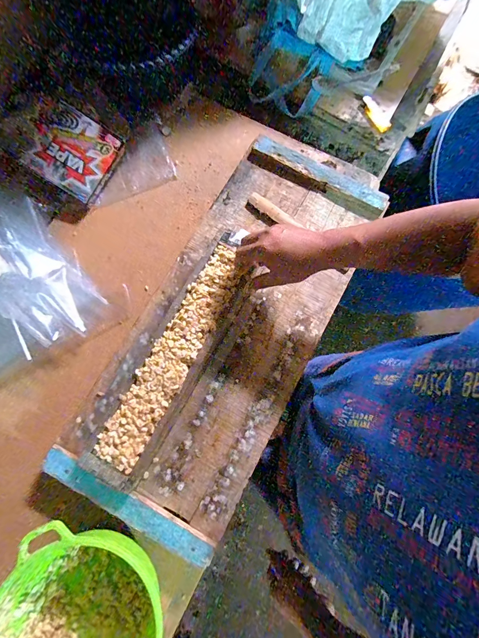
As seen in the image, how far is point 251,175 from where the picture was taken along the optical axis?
593mm

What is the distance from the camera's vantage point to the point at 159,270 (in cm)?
58.1

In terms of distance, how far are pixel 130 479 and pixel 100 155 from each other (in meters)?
0.56

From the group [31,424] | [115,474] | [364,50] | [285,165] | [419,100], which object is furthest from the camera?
[419,100]

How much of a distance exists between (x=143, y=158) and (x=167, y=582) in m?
0.75

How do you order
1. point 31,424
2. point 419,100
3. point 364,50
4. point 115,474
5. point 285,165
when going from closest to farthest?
point 115,474 < point 31,424 < point 285,165 < point 364,50 < point 419,100

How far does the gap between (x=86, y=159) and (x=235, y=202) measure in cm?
28.4

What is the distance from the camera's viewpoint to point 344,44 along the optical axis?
0.64m

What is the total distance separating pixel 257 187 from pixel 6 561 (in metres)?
0.73

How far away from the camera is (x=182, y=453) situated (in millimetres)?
480

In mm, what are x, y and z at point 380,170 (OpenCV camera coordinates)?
(309, -325, 682)

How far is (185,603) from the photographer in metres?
0.47

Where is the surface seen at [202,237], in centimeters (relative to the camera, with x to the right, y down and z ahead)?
(-6.8, -14.9, 56.9)

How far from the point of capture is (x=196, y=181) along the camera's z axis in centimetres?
62.1

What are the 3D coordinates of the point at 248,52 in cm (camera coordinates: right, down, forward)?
(1.8, -53.6, 62.7)

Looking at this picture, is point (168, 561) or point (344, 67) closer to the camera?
point (168, 561)

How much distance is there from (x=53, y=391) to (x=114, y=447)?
0.16 metres

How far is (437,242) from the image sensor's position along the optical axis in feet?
1.19

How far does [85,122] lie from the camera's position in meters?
0.57

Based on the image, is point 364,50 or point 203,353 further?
point 364,50

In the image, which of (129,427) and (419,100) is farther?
(419,100)

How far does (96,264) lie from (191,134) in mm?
332

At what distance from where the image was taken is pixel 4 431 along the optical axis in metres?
0.50
